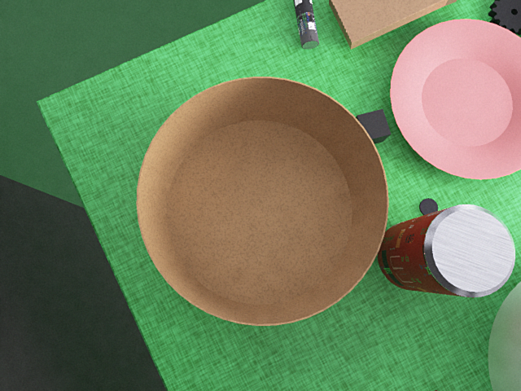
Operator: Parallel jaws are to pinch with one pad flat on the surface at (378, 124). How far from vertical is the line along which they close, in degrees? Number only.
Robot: 0
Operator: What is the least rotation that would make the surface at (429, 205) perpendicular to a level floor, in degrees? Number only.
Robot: 90
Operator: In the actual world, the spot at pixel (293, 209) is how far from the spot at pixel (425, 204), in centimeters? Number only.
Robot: 13.1
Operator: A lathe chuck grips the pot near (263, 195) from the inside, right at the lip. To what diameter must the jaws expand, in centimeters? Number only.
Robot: 19.7
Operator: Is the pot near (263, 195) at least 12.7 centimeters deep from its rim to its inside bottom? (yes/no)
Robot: no
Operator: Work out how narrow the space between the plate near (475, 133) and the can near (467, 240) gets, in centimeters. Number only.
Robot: 5.4
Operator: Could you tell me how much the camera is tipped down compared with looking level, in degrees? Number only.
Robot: 80
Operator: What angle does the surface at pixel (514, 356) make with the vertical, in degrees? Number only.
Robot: 7
